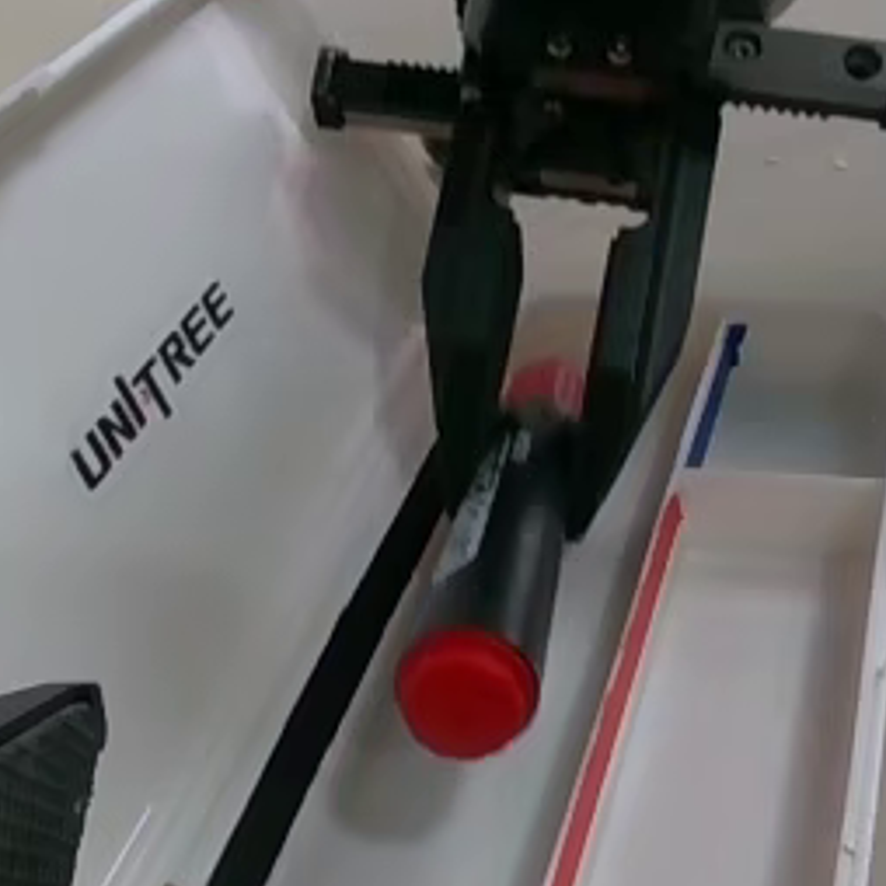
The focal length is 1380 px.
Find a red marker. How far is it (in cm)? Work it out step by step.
Location: (493, 591)
Endpoints: (440, 572), (557, 591)
Size in pixels = √((557 - 440)² + (591 - 572)²) = 119 px
Physical size ≈ 1.9 cm
Distance from the camera = focal length · physical size / size in pixels = 1380 · 1.9 / 119 = 22.0 cm
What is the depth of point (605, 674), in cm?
23.7
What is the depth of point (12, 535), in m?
0.194
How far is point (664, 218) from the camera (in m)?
0.232
